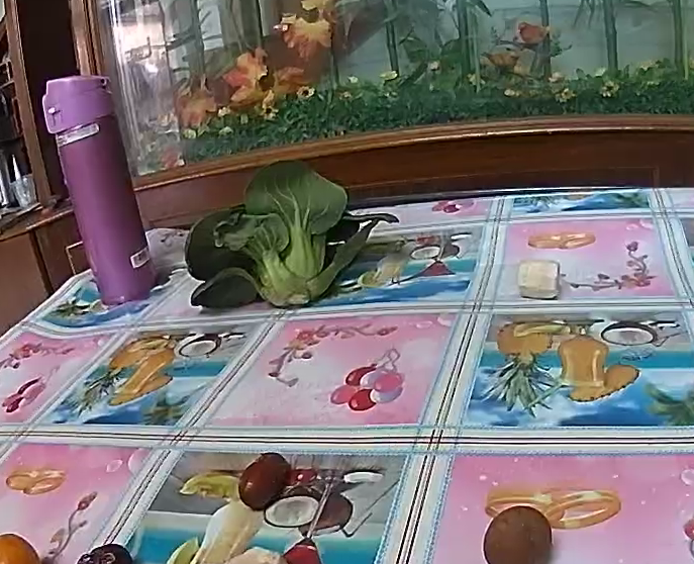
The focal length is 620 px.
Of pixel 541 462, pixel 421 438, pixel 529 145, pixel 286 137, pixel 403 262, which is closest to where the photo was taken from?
pixel 541 462

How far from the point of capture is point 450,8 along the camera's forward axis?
125.3 centimetres

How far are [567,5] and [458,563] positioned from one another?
1273mm

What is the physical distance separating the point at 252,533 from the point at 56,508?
12.7 centimetres

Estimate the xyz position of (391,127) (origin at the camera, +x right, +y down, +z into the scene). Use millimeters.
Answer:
(85, -338, 1340)

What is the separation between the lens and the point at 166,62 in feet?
4.741

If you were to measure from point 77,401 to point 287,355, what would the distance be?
0.157 m

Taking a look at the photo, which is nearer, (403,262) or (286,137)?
(403,262)

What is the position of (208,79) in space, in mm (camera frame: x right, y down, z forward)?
(-347, -486, 1420)

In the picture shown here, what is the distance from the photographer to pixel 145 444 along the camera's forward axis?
13.06 inches

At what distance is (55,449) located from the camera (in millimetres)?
350

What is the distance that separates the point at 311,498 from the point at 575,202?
1.262 feet

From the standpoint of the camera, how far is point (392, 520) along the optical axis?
238 mm

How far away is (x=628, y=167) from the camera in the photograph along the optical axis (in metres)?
1.160

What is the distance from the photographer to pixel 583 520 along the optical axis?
0.212 meters

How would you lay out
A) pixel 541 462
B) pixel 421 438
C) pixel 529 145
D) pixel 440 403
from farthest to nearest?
pixel 529 145
pixel 440 403
pixel 421 438
pixel 541 462

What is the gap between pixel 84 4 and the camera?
1.385 m

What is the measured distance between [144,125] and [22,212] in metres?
0.420

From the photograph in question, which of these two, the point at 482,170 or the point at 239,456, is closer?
the point at 239,456

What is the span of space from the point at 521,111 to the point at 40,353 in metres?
1.061

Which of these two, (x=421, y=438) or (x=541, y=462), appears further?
(x=421, y=438)

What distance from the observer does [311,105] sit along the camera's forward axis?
4.549 ft

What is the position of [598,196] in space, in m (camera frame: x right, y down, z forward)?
(0.222, -0.083, 0.529)
